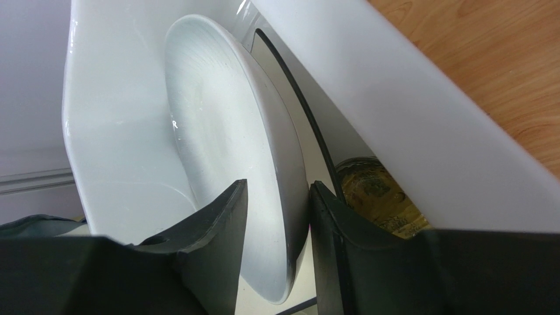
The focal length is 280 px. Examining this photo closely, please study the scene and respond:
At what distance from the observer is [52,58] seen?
0.339 meters

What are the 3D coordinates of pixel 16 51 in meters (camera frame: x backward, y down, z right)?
(-0.310, -0.116, -0.288)

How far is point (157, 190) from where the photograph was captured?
1.135 feet

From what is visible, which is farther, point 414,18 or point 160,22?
point 160,22

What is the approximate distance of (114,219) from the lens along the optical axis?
11.77 inches

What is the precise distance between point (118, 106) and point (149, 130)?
51mm

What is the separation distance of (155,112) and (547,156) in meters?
0.371

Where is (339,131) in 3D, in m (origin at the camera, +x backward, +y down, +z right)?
(-0.235, -0.020, 0.053)

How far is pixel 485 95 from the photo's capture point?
0.167 metres

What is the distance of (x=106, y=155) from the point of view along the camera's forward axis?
0.329 m

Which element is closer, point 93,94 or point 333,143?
point 333,143

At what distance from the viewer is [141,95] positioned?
0.334m

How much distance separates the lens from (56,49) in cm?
32.8

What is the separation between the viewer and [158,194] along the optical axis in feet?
1.125

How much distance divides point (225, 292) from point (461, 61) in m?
0.186

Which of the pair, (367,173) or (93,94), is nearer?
(367,173)

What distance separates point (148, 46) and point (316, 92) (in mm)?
183
